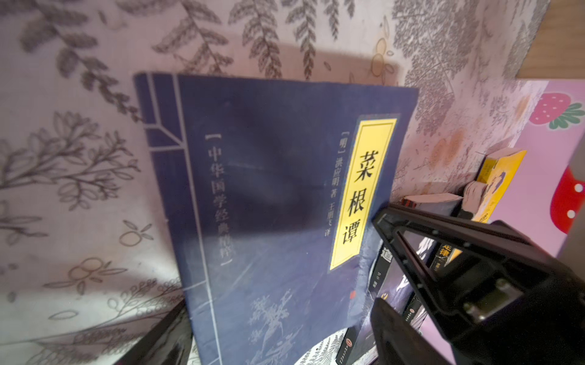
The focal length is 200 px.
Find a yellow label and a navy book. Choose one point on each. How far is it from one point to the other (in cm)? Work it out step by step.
Yellow label: pixel (374, 131), depth ~ 11.7 cm
Navy book: pixel (275, 156), depth ~ 8.6 cm
Gap across the image ~ 5.9 cm
Depth gap = 11.7 - 8.6 = 3.1 cm
Straight-line distance = sqrt(gap across the image**2 + depth gap**2) = sqrt(5.9**2 + 3.1**2) = 6.7 cm
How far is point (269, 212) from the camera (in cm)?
9.5
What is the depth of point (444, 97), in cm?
16.2
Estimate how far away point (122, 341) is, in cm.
7.9
